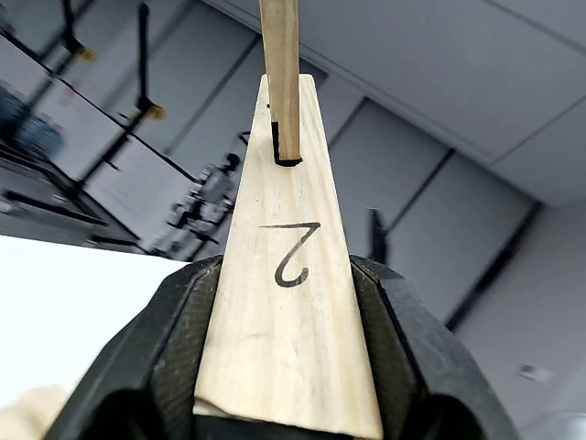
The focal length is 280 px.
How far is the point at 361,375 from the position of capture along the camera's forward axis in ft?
0.224

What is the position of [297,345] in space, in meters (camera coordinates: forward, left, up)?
(0.073, -0.001, -0.028)

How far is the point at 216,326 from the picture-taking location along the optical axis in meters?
0.078

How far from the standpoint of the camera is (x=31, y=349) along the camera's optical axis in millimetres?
310

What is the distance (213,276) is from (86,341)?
40.8 cm

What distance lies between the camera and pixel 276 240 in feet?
0.324

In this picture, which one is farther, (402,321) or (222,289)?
(222,289)

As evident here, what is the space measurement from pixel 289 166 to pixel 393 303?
0.267 feet

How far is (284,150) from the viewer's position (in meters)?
0.122

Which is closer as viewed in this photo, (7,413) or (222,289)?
(222,289)

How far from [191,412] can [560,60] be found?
2034 mm

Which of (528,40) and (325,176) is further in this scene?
(528,40)

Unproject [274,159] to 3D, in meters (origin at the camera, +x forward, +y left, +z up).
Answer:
(0.130, 0.009, 0.037)

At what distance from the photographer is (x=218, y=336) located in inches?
2.98

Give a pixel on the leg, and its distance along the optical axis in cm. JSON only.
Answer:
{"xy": [286, 302], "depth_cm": 8.2}

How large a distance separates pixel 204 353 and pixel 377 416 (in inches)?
1.75

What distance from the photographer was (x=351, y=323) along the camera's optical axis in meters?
0.077

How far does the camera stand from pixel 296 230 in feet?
0.333
